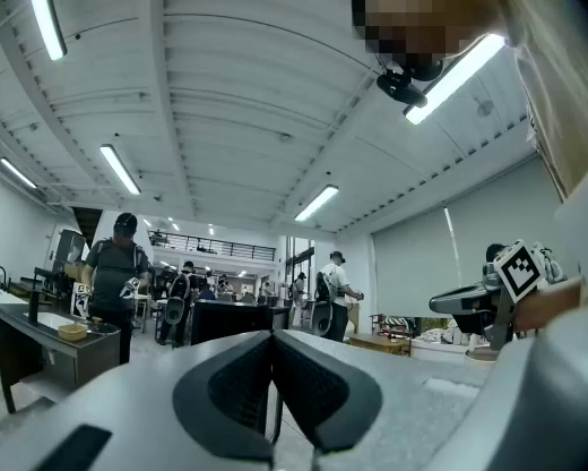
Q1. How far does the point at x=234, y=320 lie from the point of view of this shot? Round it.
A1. Around 83 centimetres.

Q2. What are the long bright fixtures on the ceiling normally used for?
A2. They are used to light up the room.

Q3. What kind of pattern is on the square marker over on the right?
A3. A black and white blocky pattern

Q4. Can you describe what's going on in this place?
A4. Several people are standing around in a large indoor workspace with a white ceiling and long strip lights. Some of them wear caps and have gear on their backs, and there are tables and desks around the room. Dark gripper fingers reach into the view from the bottom, and part of a person is close by at the upper right.

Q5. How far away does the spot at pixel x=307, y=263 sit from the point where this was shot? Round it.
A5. Roughly 517 centimetres from the viewpoint.

